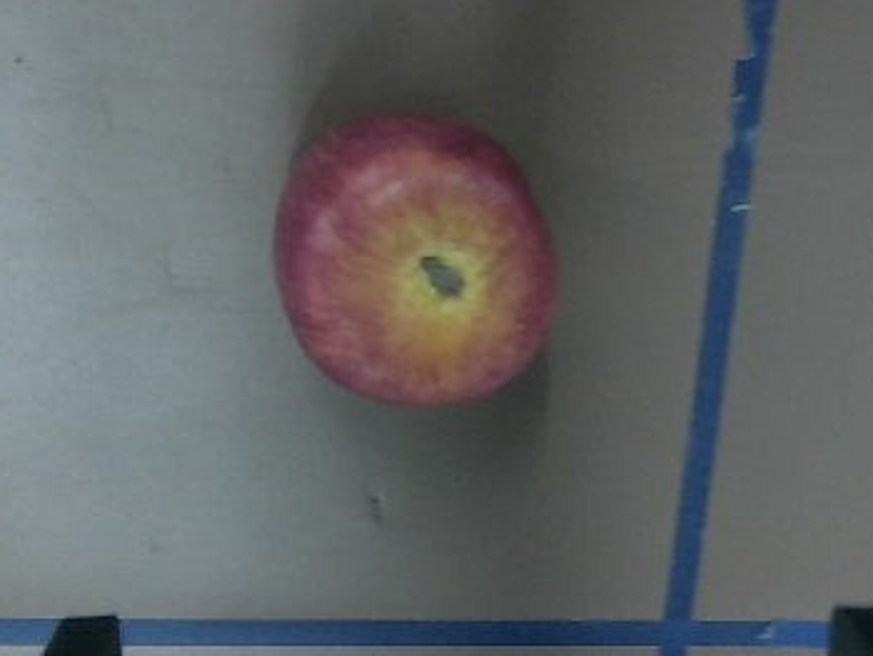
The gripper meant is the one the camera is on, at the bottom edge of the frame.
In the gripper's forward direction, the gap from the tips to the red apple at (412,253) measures 0.123 m.
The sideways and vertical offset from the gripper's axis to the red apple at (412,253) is 0.005 m to the left and 0.036 m up.
